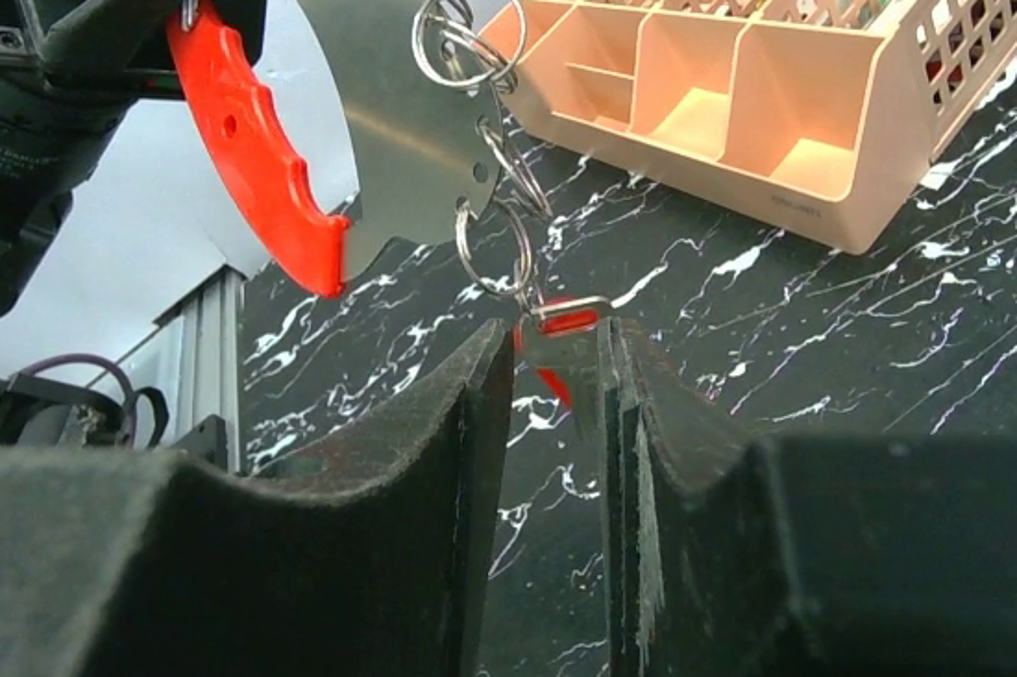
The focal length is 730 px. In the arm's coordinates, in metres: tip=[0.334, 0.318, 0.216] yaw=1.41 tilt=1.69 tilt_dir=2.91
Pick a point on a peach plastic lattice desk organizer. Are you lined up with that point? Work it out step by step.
Peach plastic lattice desk organizer: pixel (759, 93)
Spot straight below the gripper: (819, 632)
Error right in the picture ≈ 0.048 m (measured in the arm's xy plane; from this camera angle, the point appears left of the landing spot)
Error up in the picture ≈ 0.252 m
Picture right, in the arm's axes = (cos(yaw), sin(yaw)) = (cos(1.41), sin(1.41)) = (0.160, 0.987)
Picture up, in the arm's axes = (-sin(yaw), cos(yaw)) = (-0.987, 0.160)
Move = error right × picture right + error up × picture up = 0.048 × (0.160, 0.987) + 0.252 × (-0.987, 0.160) = (-0.241, 0.088) m
Goal = tip + move = (0.334, 0.318) + (-0.241, 0.088) = (0.093, 0.406) m
Length of the move = √((-0.241)² + 0.088²) = 0.257 m
Lined up (within 0.02 m)? 0.257 ≥ 0.02, so no
